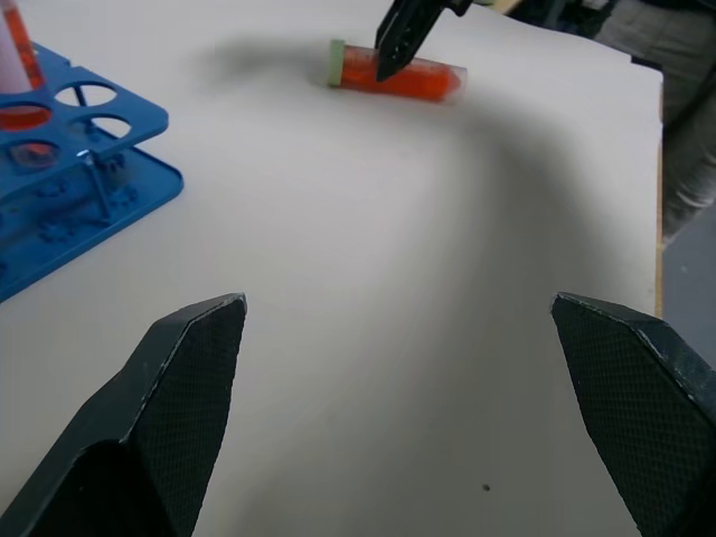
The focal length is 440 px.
- Can you tell if the red tube near [394, 74] is closer to the camera than the spot at [192, 359]?
= Nope
- Depth to the spot at [620, 414], please. (Unit: centimetres) Leave out the unit.
= 7.6
- When you look at this picture and think about how far things are from the camera, which would you say is nearer, the spot at [454, 194] or the spot at [327, 82]?
= spot at [454, 194]
- The spot at [304, 520] is how far from the camera? (Unit: centimetres) Leave out the unit.
= 13.7
- How much distance separates the camera from the spot at [615, 251]? (Unit: centimetres) Leave out the unit.
= 26.4
- If I drew a straight line from the red tube near [394, 74] to the spot at [304, 520], how long would it be? (Unit: centimetres) Leave out the unit.
= 31.8
- Camera distance of the spot at [435, 153]? (Unit: centimetres) Leave out the unit.
= 31.0
